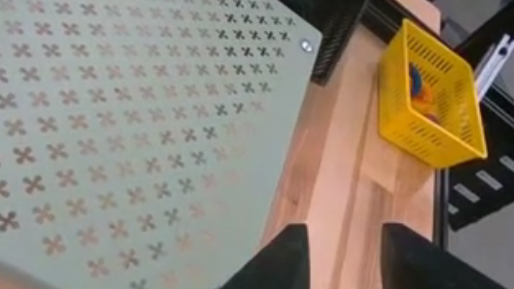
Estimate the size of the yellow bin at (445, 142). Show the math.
Real span ≈ 17.5 cm
Edge pixels: (411, 22), (438, 167)
Span in pixels = sqrt((438 - 411)^2 + (167 - 22)^2) = 147 px
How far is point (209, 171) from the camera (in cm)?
22.8
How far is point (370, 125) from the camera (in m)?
0.565
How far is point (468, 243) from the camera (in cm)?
211.2
